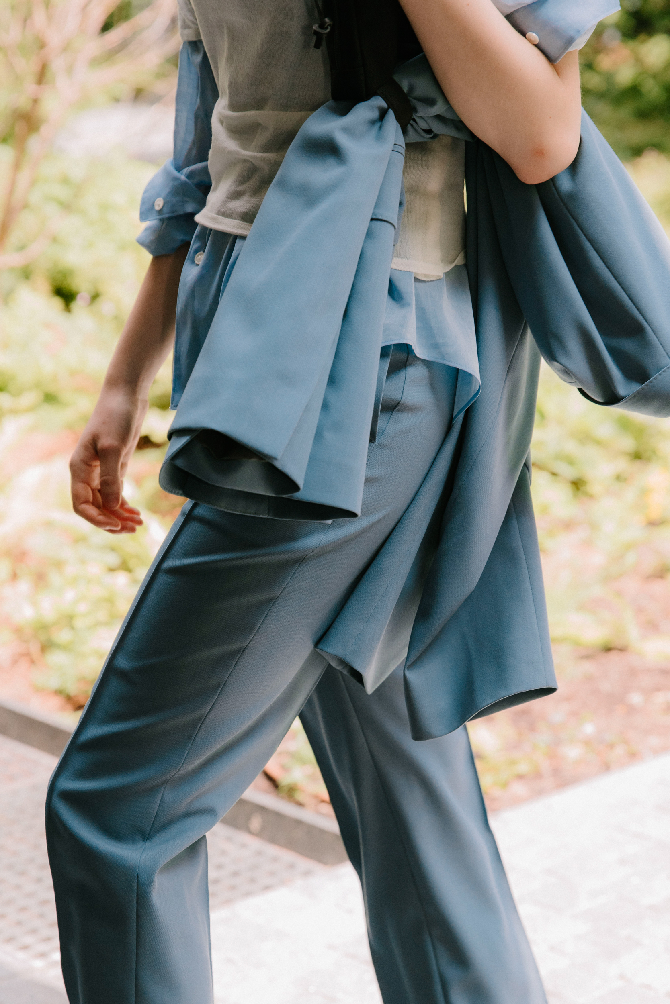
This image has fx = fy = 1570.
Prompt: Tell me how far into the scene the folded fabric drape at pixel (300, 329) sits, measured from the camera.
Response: The camera is 4.8 feet from the folded fabric drape at pixel (300, 329).

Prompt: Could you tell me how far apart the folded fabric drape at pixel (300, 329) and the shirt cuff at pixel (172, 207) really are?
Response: Roughly 1.4 feet.

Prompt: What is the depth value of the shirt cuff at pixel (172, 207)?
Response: I'd estimate 6.0 feet.

